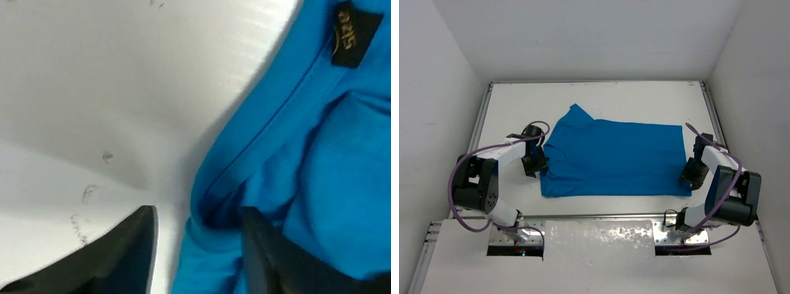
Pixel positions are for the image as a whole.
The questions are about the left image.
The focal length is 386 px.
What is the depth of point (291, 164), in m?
0.144
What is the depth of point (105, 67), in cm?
12.3
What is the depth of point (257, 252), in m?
0.097
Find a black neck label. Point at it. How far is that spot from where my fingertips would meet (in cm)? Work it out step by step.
Where the fingertips would meet: at (197, 213), depth ≈ 14.9 cm
Black neck label: at (355, 35), depth ≈ 11.0 cm
Forward = object depth - fingertip depth = 11.0 - 14.9 = -3.9 cm
Right of the fingertips ≈ 4.7 cm
Down from the fingertips ≈ -5.5 cm
Straight-line distance = √(forward² + right² + down²) = √((-3.9)² + 4.7² + (-5.5)²) = 8.2 cm
